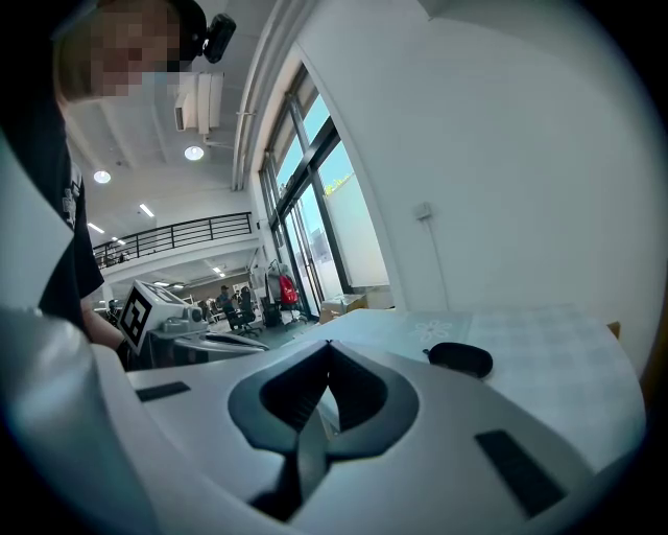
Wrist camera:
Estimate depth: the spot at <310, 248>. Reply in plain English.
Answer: From the lens, the spot at <310, 248> is about 8.6ft away.
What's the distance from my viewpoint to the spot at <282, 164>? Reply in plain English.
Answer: From the viewpoint of this photo, the spot at <282, 164> is 10.5ft away.
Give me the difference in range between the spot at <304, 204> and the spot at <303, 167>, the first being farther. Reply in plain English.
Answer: Along the optical axis, the spot at <304, 204> lies beyond the spot at <303, 167> by 1.4ft.
